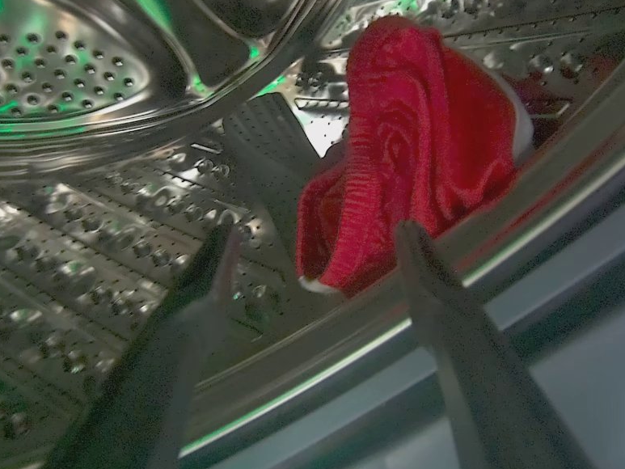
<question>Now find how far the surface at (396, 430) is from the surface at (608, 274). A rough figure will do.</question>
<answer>around 9 cm</answer>
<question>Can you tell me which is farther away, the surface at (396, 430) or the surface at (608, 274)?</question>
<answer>the surface at (396, 430)</answer>
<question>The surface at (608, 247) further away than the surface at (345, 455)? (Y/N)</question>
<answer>N</answer>
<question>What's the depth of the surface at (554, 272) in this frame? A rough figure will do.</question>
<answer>around 13 cm</answer>
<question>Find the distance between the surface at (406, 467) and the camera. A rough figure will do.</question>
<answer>around 15 cm</answer>
